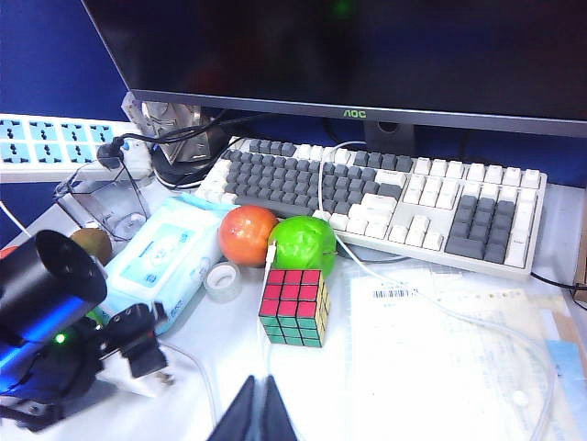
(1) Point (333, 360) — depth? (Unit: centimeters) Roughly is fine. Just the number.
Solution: 43
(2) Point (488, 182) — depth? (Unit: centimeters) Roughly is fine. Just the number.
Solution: 48
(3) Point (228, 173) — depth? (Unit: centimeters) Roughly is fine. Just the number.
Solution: 62
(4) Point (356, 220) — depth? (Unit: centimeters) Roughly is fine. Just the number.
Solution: 50
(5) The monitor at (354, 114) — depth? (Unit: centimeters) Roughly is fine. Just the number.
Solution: 42
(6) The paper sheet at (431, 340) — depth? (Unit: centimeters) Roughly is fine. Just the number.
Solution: 41
